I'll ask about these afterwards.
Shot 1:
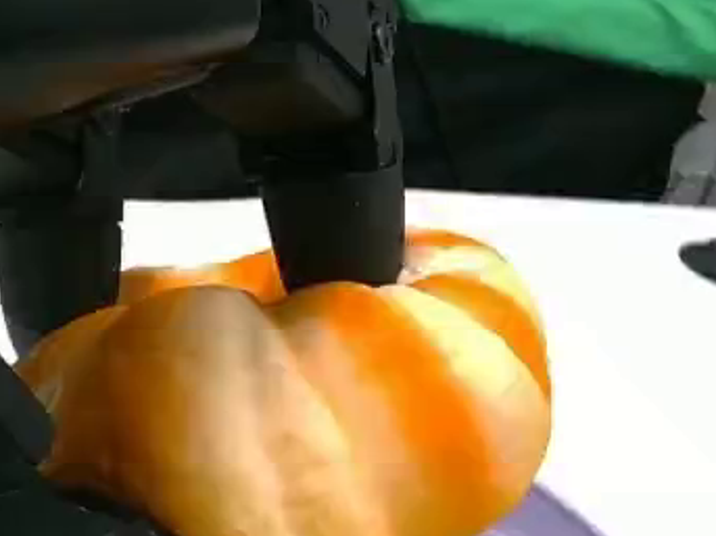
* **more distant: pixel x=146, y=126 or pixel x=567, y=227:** Pixel x=146, y=126
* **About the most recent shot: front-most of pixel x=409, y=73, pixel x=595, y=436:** Pixel x=595, y=436
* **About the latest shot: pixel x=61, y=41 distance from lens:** 67 millimeters
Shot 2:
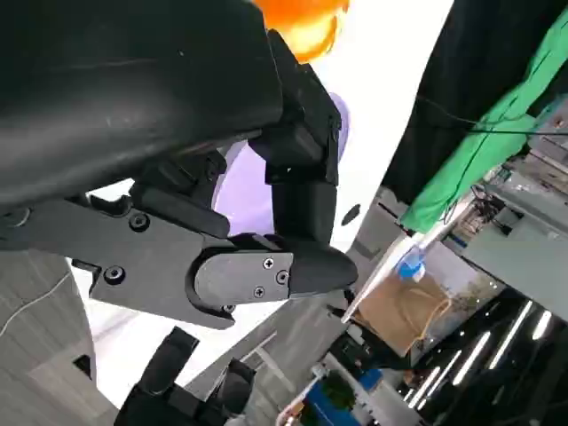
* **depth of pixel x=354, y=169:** 566 millimeters
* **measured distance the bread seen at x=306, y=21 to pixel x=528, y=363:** 5336 millimeters
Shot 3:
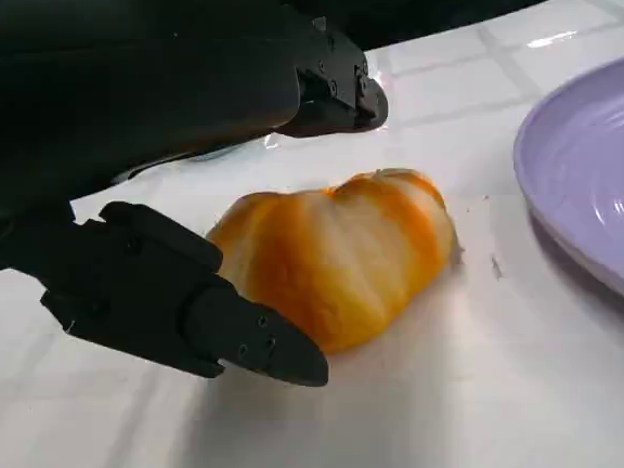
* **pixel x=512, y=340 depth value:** 142 millimeters
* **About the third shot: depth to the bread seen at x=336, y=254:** 140 millimeters
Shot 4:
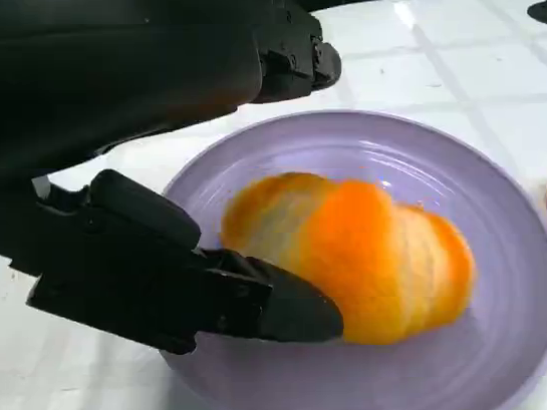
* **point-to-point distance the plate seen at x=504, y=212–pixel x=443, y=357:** 85 millimeters
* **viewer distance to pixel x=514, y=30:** 365 millimeters
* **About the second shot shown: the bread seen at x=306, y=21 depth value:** 225 millimeters
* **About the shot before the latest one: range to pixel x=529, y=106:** 254 millimeters
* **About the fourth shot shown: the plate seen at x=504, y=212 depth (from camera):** 203 millimeters
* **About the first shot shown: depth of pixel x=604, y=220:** 504 millimeters
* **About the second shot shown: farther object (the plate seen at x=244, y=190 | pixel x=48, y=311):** Pixel x=48, y=311
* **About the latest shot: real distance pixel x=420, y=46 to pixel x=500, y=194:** 208 millimeters
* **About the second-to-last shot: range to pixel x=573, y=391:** 124 millimeters
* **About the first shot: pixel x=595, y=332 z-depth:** 393 millimeters
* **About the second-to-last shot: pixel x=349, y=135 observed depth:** 289 millimeters
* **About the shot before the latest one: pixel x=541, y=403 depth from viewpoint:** 125 millimeters
